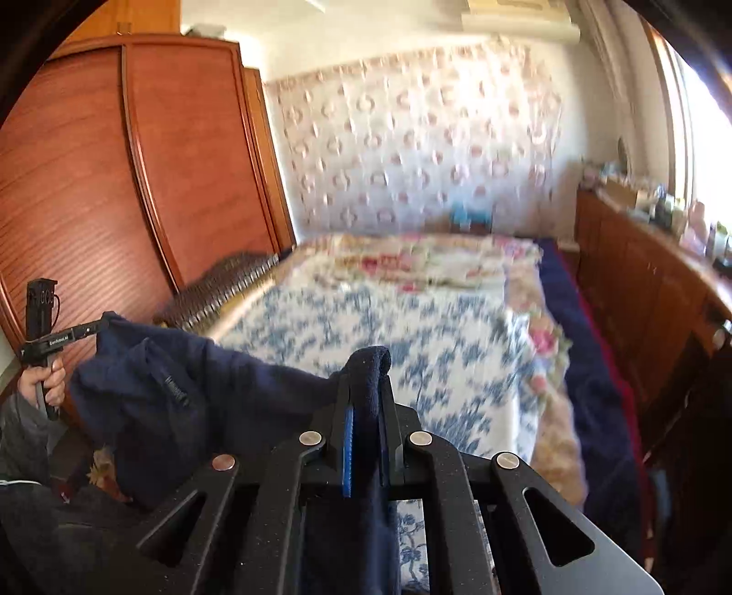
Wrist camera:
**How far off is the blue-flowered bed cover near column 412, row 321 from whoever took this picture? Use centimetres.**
Its depth is about 49.2 cm.

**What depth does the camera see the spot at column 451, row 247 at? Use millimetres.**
Looks like 1376 mm.

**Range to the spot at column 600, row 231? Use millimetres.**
About 1292 mm from the camera.

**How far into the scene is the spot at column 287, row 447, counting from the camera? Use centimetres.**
Close to 7.0 cm.

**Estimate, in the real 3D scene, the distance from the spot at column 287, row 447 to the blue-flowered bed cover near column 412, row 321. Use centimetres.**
approx 43.5 cm

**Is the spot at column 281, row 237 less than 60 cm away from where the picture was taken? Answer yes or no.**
No.

